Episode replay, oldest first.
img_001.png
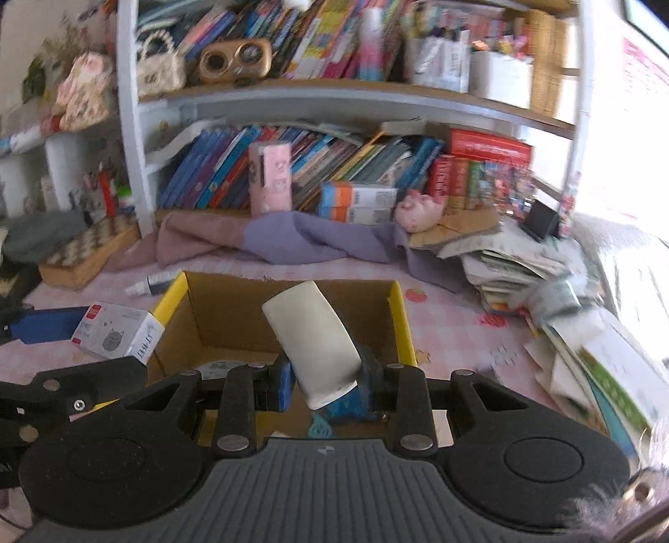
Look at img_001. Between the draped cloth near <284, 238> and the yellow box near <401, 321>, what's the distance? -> 33.9 cm.
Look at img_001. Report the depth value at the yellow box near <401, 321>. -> 27.1 cm.
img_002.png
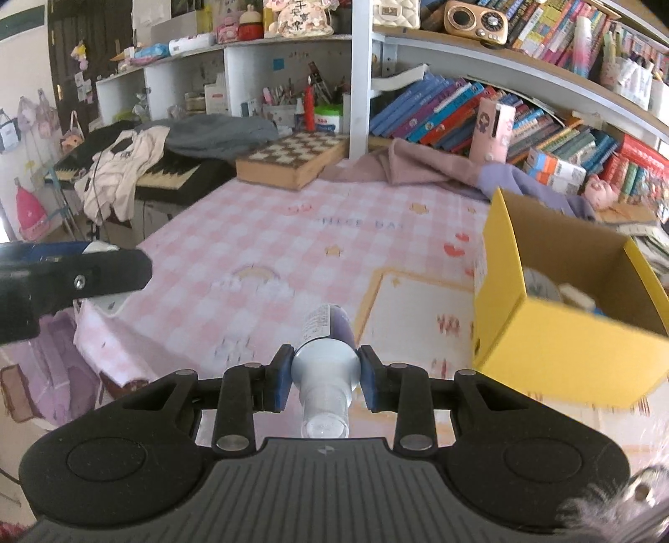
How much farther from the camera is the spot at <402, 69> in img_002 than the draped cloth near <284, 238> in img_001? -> 18.0 cm.
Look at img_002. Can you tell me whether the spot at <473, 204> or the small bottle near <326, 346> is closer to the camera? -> The small bottle near <326, 346>.
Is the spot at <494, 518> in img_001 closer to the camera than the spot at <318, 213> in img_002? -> Yes.
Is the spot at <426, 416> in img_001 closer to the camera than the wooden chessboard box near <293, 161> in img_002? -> Yes.
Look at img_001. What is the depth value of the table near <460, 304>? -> 47.3 cm.
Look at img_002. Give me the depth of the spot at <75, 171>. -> 72.6 cm.
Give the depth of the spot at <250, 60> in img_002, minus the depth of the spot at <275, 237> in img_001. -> 22.4 cm.
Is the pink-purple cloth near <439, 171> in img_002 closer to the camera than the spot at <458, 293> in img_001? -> No.
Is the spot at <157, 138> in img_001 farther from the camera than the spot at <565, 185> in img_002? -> Yes.
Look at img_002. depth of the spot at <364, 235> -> 45.2 cm.
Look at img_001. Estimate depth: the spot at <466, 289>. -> 50.4 cm.
